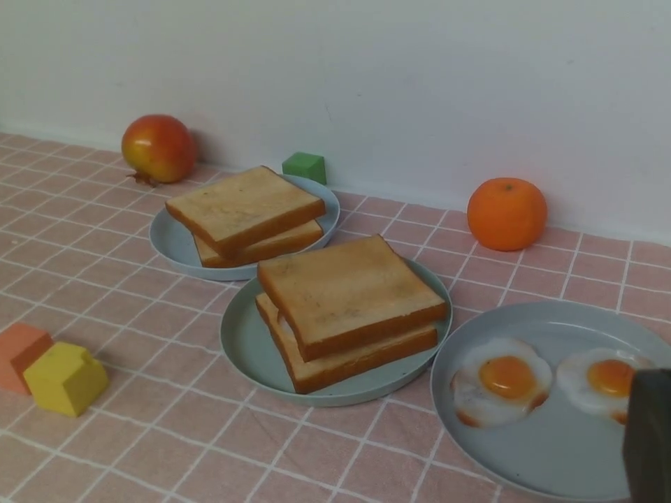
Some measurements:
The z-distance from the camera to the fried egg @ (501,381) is 18 inches.
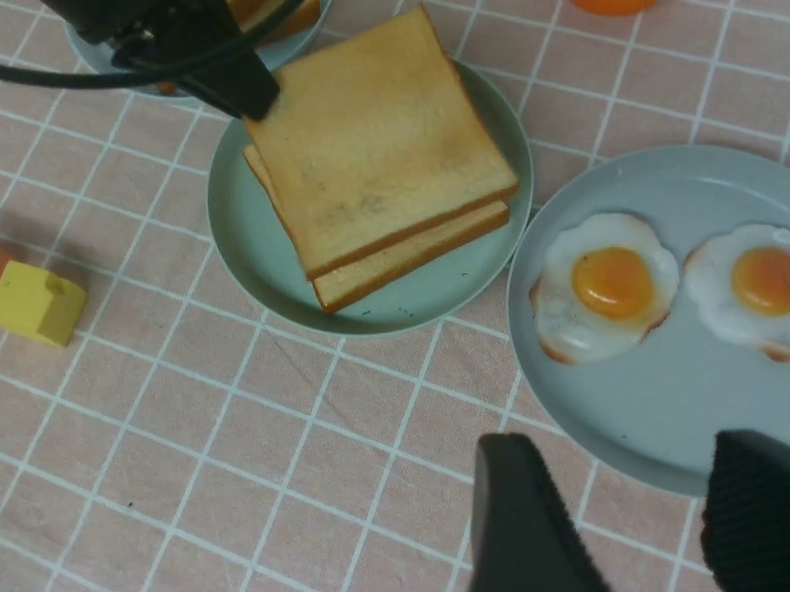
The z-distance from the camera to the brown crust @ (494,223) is 16 inches.
